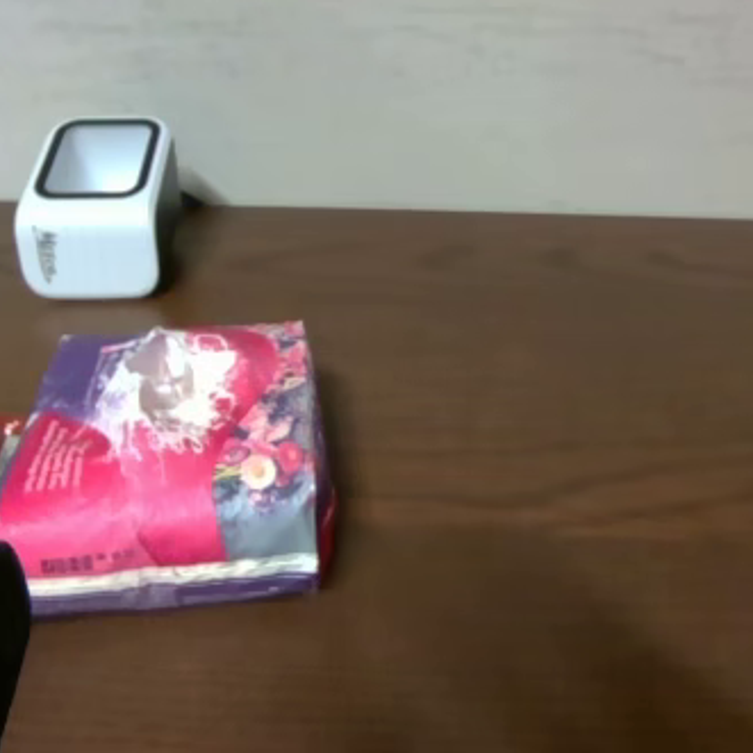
[request] One statement says the white box-shaped barcode scanner is right of the image centre; another says it is left. Which should be rejected, the second or the first?
[reply] the first
[request] Would the white box-shaped barcode scanner survive a crop that discards everything to the left of the gripper?
[reply] no
